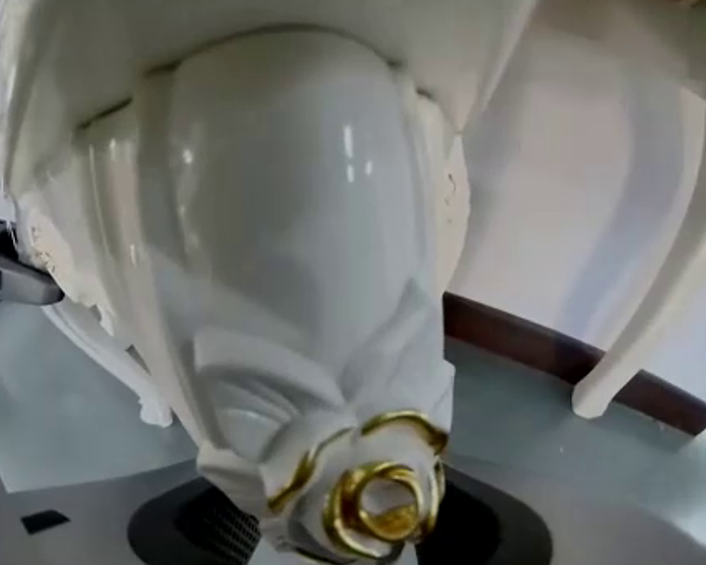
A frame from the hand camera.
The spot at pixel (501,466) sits twenty-nine centimetres from the camera.
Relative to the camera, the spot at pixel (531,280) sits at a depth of thirty-nine centimetres.
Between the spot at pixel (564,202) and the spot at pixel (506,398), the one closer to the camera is the spot at pixel (564,202).
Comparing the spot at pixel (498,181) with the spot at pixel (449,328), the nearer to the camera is the spot at pixel (498,181).
